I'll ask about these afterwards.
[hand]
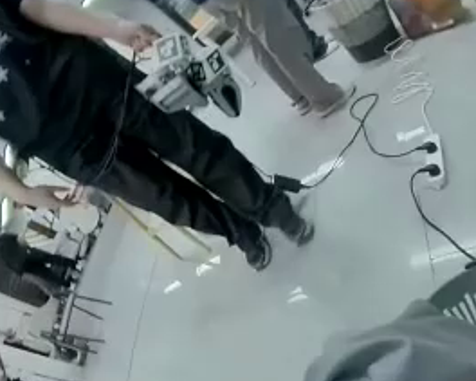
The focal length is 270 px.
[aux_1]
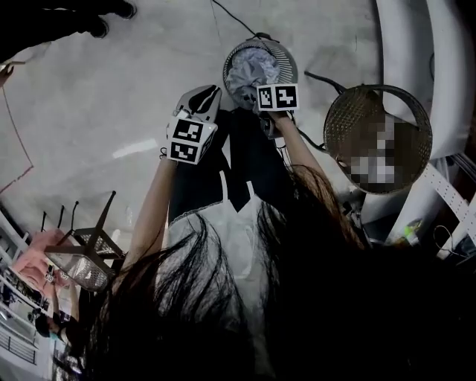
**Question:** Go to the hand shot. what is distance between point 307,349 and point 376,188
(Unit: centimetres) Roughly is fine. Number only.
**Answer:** 59

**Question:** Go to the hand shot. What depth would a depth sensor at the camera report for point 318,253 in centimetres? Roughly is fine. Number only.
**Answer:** 91

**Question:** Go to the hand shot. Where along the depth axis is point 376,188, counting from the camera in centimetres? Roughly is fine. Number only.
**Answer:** 87

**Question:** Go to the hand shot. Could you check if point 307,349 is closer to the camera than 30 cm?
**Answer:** no

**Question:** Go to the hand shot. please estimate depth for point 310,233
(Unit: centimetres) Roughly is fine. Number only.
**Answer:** 100

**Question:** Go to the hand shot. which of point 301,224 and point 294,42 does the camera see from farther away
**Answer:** point 294,42

